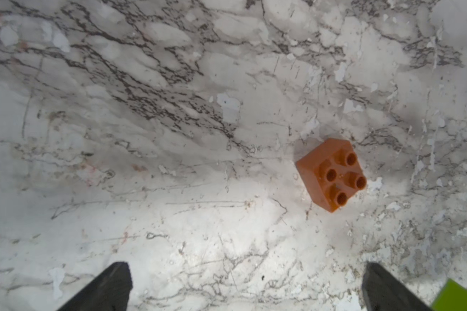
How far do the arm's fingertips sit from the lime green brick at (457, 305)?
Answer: 6.0 inches
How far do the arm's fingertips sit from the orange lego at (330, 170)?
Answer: 3.0 inches
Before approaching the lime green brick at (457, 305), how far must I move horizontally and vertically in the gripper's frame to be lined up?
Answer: 5.3 inches to the right and 2.6 inches down
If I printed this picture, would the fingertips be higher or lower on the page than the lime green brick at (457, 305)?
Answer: higher
